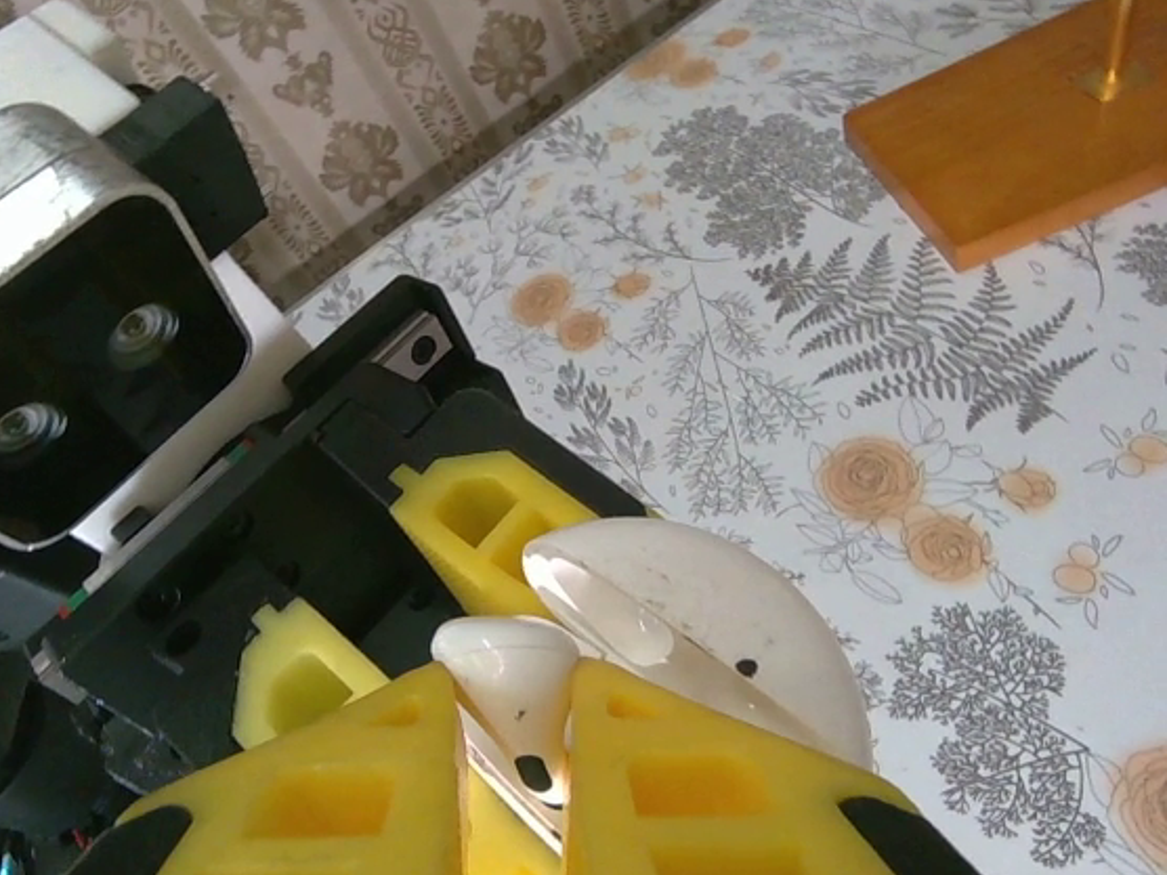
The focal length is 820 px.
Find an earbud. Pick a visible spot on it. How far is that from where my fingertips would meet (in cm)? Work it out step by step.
Where the fingertips would meet: at (511, 712), depth ≈ 9.3 cm
Earbud: at (511, 664), depth ≈ 8.4 cm
Forward = object depth - fingertip depth = 8.4 - 9.3 = -0.9 cm
Right of the fingertips ≈ 0.0 cm
Down from the fingertips ≈ -0.8 cm
Straight-line distance = √(forward² + right² + down²) = √((-0.9)² + 0.0² + (-0.8)²) = 1.2 cm
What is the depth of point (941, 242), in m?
0.39
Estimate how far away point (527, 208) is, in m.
0.55
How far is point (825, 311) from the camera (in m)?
0.40
